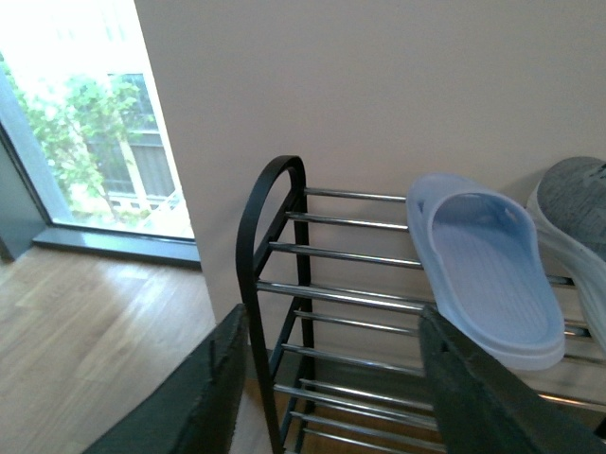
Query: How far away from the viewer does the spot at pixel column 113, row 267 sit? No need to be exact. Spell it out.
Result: One thousand one hundred seventy-seven millimetres
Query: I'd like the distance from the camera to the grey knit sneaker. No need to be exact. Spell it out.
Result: Three hundred eight millimetres
